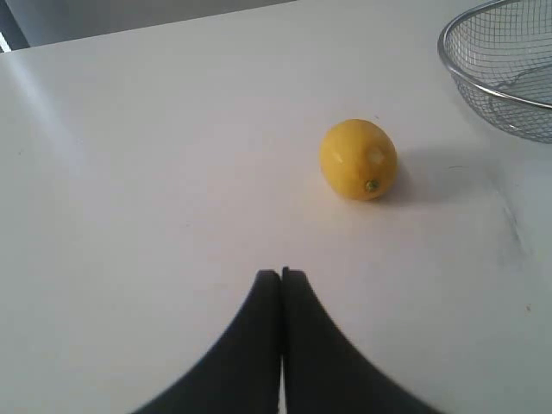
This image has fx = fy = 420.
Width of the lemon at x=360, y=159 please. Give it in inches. 2.1 in
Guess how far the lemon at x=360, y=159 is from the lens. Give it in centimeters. 28.2 cm
